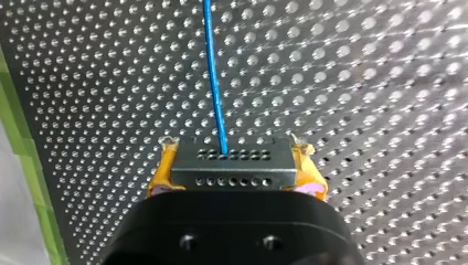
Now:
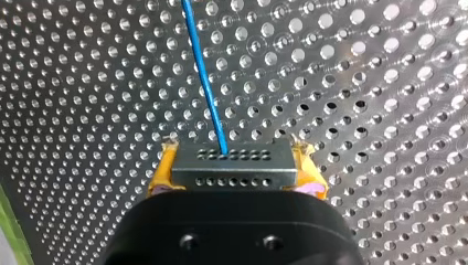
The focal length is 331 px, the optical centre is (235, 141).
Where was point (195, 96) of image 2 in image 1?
hidden
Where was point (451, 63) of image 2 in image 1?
[439, 181]
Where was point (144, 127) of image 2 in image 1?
hidden
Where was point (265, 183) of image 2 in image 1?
moved
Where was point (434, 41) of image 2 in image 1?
[426, 165]
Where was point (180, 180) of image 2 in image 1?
on the gripper
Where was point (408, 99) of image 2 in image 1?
[407, 202]
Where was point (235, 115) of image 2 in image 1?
hidden
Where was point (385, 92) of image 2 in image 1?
[390, 195]
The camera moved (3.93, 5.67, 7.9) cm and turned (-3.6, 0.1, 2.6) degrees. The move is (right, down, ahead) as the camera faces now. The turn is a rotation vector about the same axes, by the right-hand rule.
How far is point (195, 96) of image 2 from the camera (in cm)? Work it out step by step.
Match in image 1: hidden, so can't triangulate
Depth ≈ 27.8 cm
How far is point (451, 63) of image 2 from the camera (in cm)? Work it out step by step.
Match in image 1: (439, 181)
Lens distortion: small
Without the rotation = (439, 181) rotated by (3.6, -0.1, -2.6) degrees = (438, 151)
Parallax in y = 151 - 63 = 88 px
Pixels from centre = 151 - 141 = 10 px
Depth = (focal length · move down - pixels from centre · move ahead) / parallax = (331 · 5.67 - 10 · 7.9) / 88 = (1876.77 - 79) / 88 = 1797.77 / 88 = 20.4 cm
